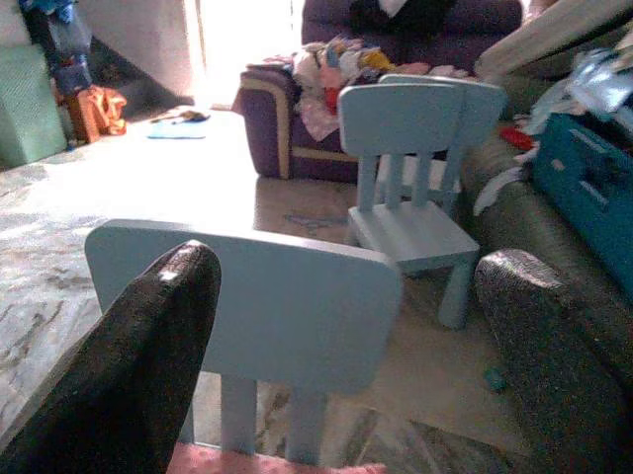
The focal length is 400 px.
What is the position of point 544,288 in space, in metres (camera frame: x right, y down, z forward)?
(0.044, 0.011, 0.078)

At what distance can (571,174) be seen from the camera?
89.0cm

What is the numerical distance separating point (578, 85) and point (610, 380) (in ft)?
3.610

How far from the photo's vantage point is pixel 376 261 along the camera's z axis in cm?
42.9

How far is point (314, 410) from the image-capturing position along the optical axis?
513mm

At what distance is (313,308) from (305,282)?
1.27 inches

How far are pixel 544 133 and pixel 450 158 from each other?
0.992ft

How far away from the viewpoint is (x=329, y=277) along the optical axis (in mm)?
438

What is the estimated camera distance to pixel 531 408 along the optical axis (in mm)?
84

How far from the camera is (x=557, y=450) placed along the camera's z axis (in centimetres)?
7.6

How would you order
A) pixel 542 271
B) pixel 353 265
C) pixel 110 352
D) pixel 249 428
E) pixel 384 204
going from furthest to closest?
pixel 384 204 > pixel 249 428 > pixel 353 265 > pixel 542 271 > pixel 110 352

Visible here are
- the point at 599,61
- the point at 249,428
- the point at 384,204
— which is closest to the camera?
the point at 249,428

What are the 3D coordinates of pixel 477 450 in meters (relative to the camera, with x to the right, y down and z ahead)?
(0.362, 0.498, 0.922)

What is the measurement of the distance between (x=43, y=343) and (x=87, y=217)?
0.708 metres

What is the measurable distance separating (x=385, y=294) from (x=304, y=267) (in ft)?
0.302

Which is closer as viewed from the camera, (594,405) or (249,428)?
(594,405)

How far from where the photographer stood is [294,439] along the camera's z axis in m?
0.531

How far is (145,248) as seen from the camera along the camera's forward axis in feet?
1.497

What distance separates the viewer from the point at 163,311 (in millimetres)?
70

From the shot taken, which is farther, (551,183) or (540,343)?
(551,183)

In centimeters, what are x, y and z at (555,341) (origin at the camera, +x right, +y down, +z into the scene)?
(4.3, 2.0, 7.4)

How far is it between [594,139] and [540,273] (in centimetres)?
92.3

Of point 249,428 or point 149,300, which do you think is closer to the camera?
point 149,300
